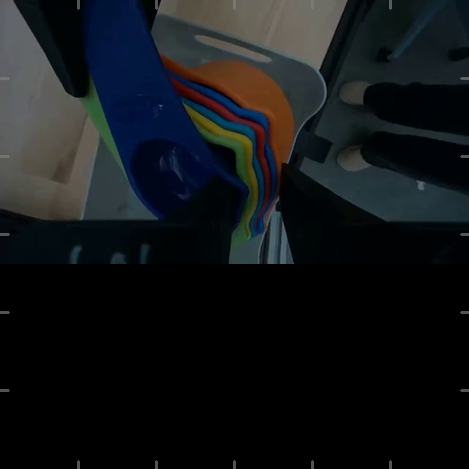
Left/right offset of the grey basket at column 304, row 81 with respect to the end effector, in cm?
4.2 centimetres to the right
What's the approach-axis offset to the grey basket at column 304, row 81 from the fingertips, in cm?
9.0 centimetres
